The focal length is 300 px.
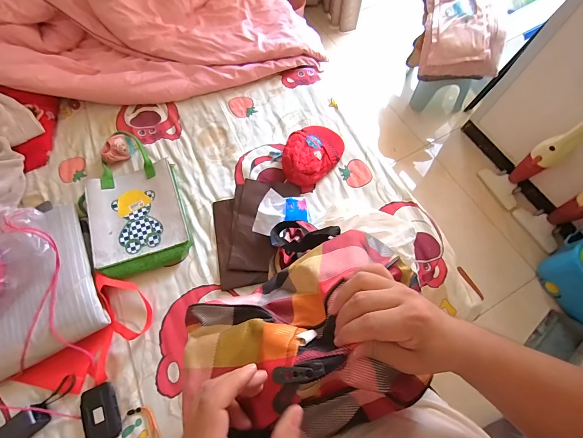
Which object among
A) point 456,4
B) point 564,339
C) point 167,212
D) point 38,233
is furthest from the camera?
point 456,4

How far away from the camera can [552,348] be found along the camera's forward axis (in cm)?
117.5

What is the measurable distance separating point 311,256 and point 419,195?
4.652 ft

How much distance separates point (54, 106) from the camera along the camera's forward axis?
1015 mm

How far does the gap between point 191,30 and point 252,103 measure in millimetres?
354

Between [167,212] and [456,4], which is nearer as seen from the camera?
[167,212]

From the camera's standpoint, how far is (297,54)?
1.088 meters

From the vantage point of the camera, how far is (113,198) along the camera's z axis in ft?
2.853

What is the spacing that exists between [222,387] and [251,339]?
0.088m

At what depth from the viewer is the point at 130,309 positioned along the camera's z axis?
79.6 centimetres

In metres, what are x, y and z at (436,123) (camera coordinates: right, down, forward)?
(0.942, -0.624, 1.938)

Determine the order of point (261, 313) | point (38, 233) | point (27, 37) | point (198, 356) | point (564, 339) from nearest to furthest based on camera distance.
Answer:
point (198, 356), point (261, 313), point (38, 233), point (27, 37), point (564, 339)

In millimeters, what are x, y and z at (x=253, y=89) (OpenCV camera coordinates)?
(-137, -466, 1076)

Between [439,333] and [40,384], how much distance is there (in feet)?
3.047

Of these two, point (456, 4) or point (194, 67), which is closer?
point (194, 67)

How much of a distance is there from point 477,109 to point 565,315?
110.3cm

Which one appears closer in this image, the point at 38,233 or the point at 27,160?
the point at 38,233

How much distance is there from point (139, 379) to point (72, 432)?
0.167 m

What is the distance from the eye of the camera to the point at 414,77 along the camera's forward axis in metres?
1.721

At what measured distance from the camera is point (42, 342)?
710mm

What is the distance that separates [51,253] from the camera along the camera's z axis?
29.18 inches

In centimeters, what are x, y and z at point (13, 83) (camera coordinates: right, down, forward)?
(-90.8, -44.4, 97.3)

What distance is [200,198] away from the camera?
0.916 meters
